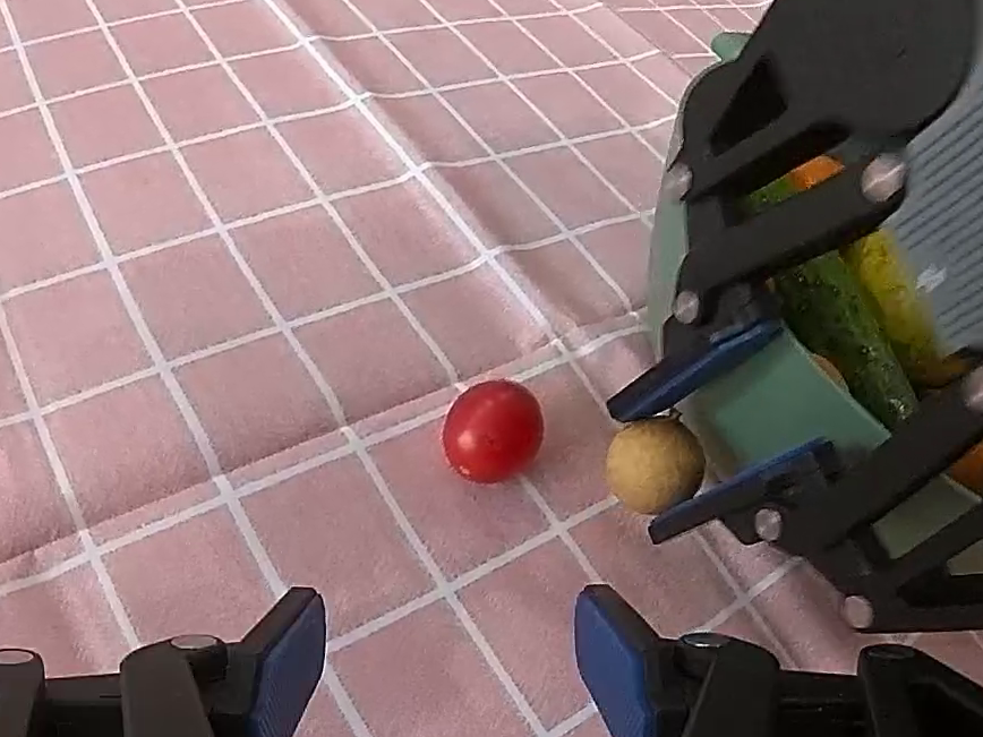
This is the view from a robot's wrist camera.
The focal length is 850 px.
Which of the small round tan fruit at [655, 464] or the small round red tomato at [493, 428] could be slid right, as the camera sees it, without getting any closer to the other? The small round tan fruit.
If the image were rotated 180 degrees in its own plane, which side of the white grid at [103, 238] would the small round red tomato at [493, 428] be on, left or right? Left.
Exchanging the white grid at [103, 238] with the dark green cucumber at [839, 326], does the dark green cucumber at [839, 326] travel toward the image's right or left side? Left.
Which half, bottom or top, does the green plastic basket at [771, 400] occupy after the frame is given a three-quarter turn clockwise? Top.
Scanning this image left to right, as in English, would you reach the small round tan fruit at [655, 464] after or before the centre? After.
